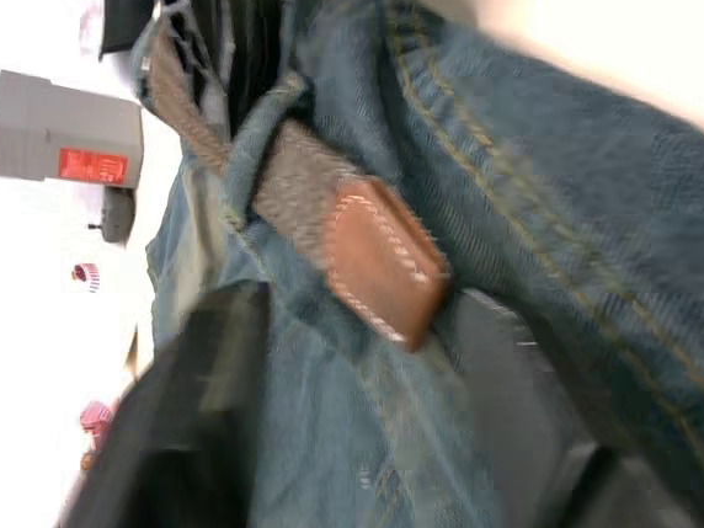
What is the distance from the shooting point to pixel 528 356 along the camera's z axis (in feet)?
0.228

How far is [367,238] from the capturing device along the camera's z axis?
106 millimetres

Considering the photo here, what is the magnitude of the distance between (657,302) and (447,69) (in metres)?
0.069

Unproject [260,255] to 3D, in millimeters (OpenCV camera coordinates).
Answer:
(-32, -3, 165)

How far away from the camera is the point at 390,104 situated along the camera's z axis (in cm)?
11.7

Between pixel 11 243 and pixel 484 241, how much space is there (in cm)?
71.0

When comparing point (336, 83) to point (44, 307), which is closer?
point (336, 83)

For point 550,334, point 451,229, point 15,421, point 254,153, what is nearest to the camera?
point 550,334

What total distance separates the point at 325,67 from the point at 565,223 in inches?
2.90

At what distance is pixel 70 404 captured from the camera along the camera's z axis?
0.554m

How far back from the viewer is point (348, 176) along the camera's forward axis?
10.9 cm

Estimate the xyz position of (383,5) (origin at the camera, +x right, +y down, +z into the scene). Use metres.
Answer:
(0.008, -0.065, 0.122)

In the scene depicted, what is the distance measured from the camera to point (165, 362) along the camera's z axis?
65 millimetres

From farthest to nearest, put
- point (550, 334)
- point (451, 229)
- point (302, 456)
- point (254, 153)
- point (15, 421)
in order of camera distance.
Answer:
point (15, 421) → point (302, 456) → point (254, 153) → point (451, 229) → point (550, 334)

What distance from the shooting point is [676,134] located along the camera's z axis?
0.078m

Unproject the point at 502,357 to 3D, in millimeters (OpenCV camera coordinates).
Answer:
(23, 14, 74)

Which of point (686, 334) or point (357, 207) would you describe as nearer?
point (686, 334)

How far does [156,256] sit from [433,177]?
418mm

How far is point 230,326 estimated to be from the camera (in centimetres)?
7.3

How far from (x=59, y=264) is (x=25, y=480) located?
273 millimetres

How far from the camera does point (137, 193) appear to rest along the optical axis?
639 mm

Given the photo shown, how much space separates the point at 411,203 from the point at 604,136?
41 millimetres

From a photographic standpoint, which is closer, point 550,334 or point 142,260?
point 550,334
